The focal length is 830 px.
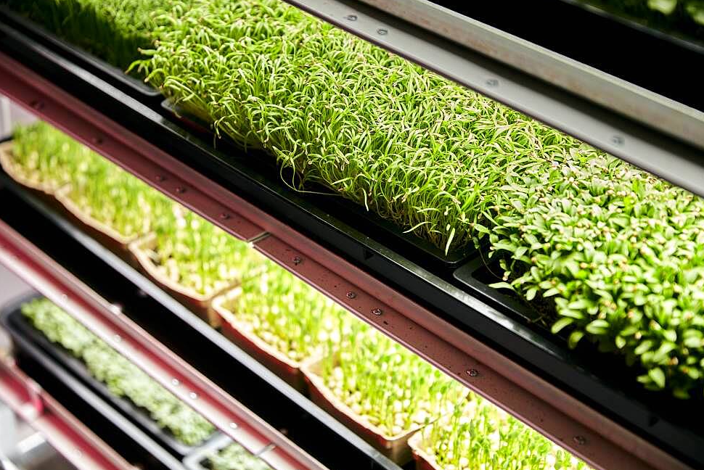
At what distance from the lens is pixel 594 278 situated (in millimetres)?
1414

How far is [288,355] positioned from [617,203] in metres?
1.12

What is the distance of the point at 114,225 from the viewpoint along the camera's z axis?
9.30ft

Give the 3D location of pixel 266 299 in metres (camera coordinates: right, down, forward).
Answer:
(-0.25, 0.19, 2.45)

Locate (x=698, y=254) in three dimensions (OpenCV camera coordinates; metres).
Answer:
(0.60, 0.03, 1.43)

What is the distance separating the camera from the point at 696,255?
1.43 m

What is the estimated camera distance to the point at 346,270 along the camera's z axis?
1.77 metres

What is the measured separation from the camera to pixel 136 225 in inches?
111

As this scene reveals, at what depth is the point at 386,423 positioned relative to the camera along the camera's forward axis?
213 centimetres

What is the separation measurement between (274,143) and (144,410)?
1.47 metres

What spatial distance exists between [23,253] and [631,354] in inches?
83.7

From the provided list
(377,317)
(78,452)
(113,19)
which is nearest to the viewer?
(377,317)

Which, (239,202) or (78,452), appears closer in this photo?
(239,202)

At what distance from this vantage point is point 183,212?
287cm

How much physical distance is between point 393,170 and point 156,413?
164 centimetres

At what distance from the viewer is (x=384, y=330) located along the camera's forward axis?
1.68 metres

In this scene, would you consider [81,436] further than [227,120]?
Yes

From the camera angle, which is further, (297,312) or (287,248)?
(297,312)

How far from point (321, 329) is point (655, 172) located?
1.42 metres

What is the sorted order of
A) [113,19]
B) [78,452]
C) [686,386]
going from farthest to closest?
[78,452], [113,19], [686,386]

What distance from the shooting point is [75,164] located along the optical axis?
9.97ft

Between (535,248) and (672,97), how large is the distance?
39 centimetres

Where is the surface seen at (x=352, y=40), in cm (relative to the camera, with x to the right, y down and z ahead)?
(0, -49, 209)
